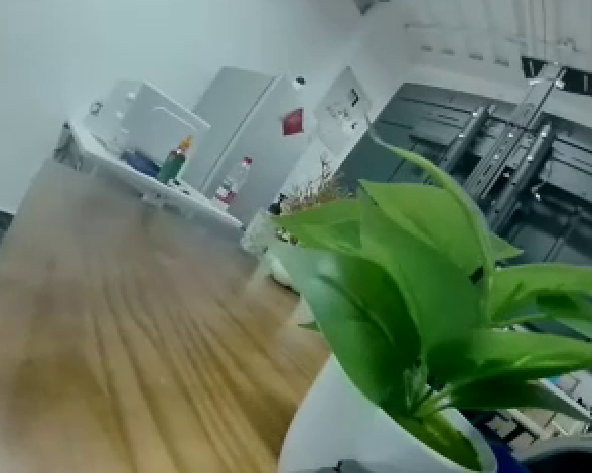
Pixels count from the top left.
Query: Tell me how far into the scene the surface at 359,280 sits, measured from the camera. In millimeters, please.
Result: 118
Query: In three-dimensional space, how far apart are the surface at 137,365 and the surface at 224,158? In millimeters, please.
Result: 1544
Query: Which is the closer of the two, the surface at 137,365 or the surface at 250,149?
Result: surface at 137,365
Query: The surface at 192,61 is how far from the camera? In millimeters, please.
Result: 1777
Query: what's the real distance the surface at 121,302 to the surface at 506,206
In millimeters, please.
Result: 808
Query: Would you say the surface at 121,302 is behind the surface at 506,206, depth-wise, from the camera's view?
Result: No
